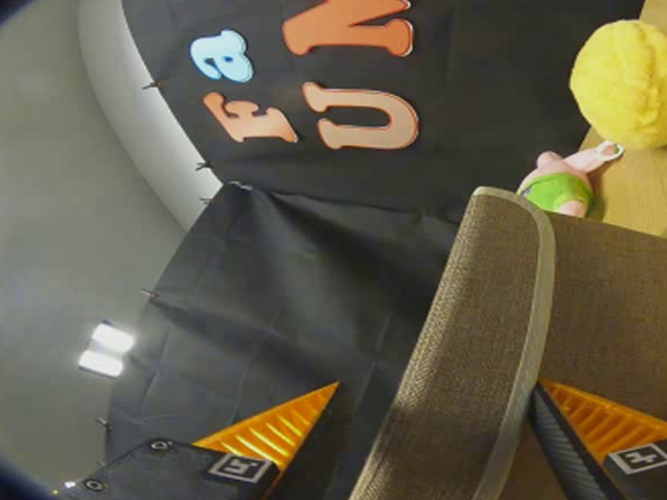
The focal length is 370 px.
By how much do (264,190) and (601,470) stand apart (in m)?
1.437

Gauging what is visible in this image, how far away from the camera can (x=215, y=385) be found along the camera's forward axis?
40.06 inches

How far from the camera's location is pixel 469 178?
3.247 ft

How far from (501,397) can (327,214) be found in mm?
1162

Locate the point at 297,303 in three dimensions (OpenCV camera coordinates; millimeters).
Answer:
(-113, 180, 1115)

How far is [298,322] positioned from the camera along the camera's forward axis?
108.5 cm

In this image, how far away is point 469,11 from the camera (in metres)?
0.550

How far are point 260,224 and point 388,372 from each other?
694 mm

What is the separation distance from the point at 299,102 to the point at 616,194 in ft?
2.833

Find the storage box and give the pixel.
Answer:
(631,311)

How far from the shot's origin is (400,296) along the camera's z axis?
3.554 feet

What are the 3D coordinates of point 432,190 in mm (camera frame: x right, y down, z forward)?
(294, -211, 1095)

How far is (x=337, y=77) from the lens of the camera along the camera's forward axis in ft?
2.789

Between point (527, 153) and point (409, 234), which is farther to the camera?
point (409, 234)

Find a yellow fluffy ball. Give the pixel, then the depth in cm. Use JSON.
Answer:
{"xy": [641, 85], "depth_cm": 17.8}

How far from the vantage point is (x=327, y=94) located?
912 millimetres

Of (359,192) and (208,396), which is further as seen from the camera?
(359,192)

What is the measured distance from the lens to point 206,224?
130.4 centimetres

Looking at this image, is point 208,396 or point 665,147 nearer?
point 665,147
